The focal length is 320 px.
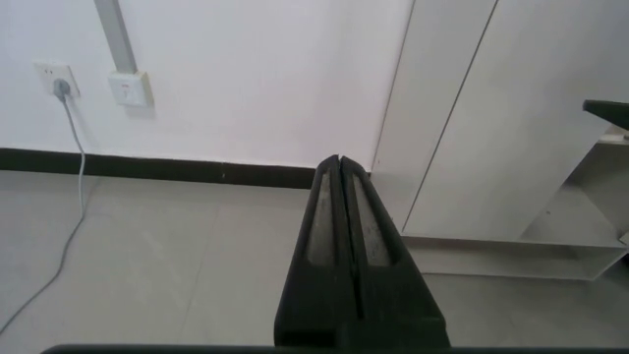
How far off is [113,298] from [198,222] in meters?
0.21

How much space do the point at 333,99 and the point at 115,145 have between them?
0.51 metres

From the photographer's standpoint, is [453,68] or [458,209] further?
[458,209]

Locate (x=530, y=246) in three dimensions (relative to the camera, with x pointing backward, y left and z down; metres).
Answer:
(-0.739, -0.510, 0.154)

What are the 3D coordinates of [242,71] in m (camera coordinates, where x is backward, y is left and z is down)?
(-0.630, 0.139, -0.216)

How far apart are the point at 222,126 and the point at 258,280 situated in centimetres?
33.9

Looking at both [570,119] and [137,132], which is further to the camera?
[137,132]

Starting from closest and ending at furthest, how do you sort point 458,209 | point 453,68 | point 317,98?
point 453,68, point 458,209, point 317,98

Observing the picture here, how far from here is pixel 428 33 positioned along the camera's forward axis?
1.595ft

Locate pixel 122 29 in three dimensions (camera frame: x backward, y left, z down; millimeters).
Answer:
(-571, 343, -273)

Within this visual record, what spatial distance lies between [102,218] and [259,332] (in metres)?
0.44

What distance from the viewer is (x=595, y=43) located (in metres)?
0.36

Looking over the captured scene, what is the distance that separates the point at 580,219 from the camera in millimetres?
665

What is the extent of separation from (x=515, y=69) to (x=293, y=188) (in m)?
0.54

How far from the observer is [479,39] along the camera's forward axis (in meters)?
0.35

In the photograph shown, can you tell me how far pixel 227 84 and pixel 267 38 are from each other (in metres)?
0.12

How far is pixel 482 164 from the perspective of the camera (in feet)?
1.56

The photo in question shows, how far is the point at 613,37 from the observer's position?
14.17 inches

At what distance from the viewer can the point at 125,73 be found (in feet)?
2.01

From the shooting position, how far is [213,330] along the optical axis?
0.56 meters

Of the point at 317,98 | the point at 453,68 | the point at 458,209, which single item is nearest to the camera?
the point at 453,68

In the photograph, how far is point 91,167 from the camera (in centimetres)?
75.5

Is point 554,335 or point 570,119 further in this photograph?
point 554,335
